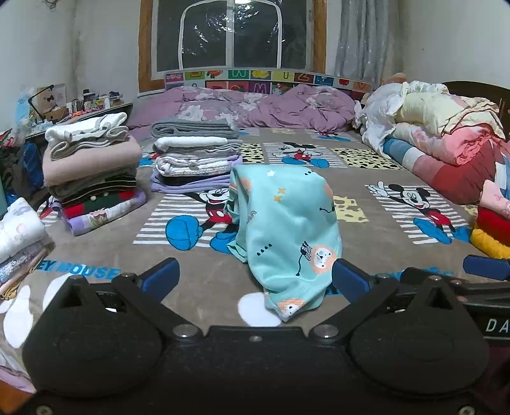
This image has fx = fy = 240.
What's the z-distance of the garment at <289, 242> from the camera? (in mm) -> Estimated at 351 millimetres.
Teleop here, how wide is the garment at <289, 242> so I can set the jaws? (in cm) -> Something like 20.9 centimetres.
